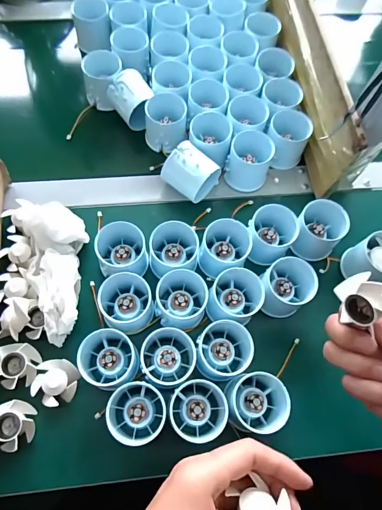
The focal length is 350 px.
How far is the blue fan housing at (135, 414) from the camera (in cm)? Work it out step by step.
Endpoints: (135, 381), (135, 447)
Actual size: about 6.1 cm
Size in pixels = 447 - 381 = 66 px
Depth = focal length * actual size / size in pixels = 350 * 6.1 / 66 = 32.3 cm
